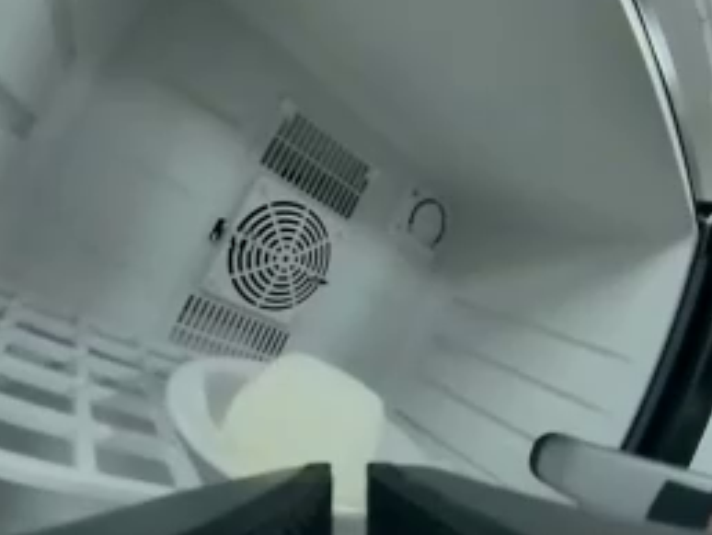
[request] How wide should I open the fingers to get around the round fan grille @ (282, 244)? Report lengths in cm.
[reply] Approx. 7.4 cm.
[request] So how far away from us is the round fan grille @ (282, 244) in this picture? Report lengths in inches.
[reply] Approx. 11.5 in.
